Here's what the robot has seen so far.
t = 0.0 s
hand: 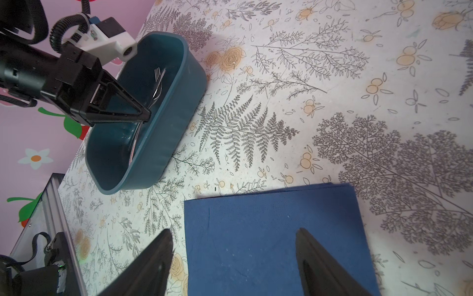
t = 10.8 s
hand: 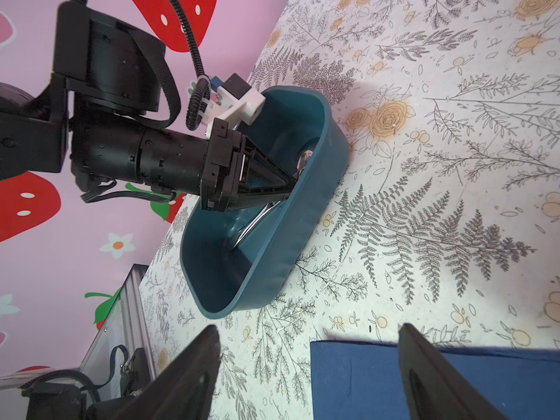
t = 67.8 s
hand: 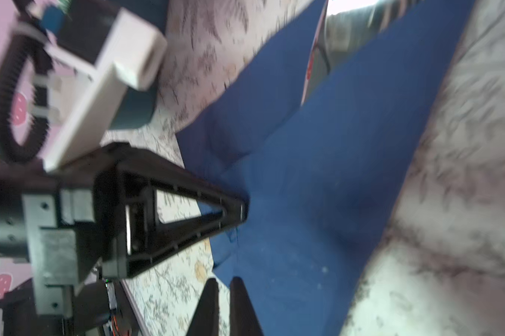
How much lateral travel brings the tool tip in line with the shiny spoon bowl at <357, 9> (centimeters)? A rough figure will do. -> right by 6 cm
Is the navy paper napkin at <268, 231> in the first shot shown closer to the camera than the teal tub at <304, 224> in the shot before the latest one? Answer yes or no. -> yes
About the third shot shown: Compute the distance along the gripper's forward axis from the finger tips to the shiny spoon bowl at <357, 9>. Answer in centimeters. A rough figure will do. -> 7 cm
